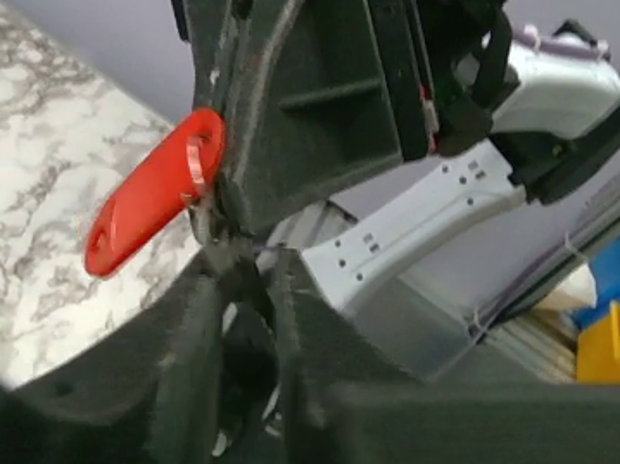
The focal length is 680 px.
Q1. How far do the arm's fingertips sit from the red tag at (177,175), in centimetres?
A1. 3 cm.

